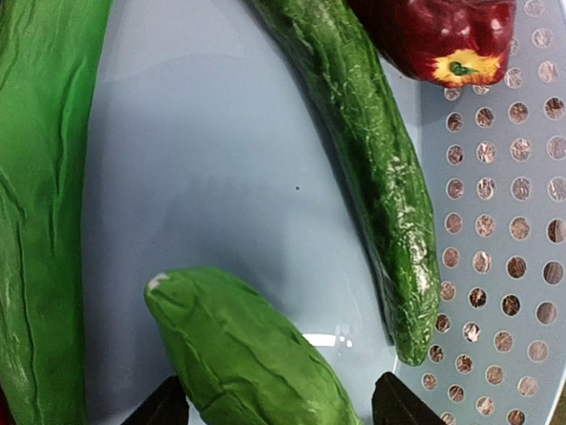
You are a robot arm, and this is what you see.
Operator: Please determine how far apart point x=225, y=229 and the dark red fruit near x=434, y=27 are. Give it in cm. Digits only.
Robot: 9.0
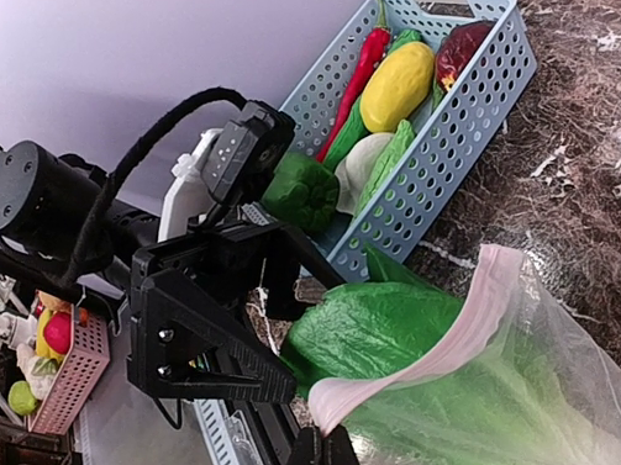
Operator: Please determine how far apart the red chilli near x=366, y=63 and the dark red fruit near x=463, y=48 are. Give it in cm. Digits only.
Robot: 15.2
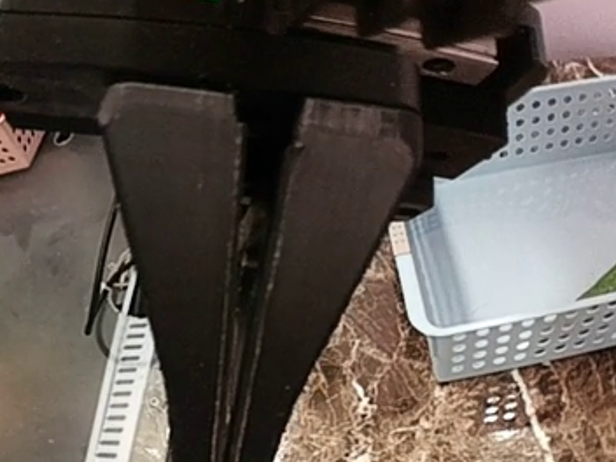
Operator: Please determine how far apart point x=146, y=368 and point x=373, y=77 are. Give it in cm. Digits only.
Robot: 42.4
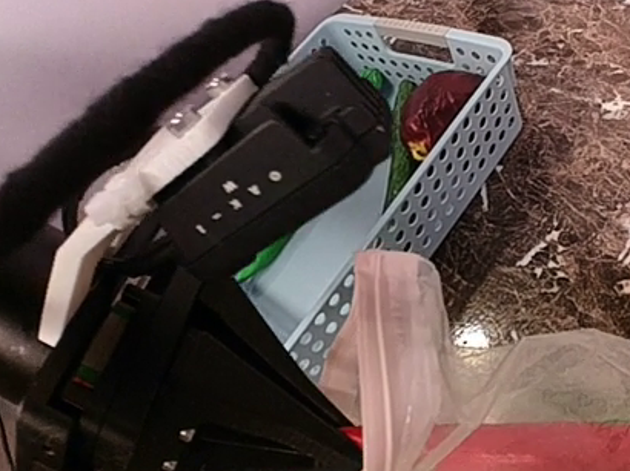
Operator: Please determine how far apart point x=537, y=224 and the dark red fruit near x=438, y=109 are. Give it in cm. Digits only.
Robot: 10.8
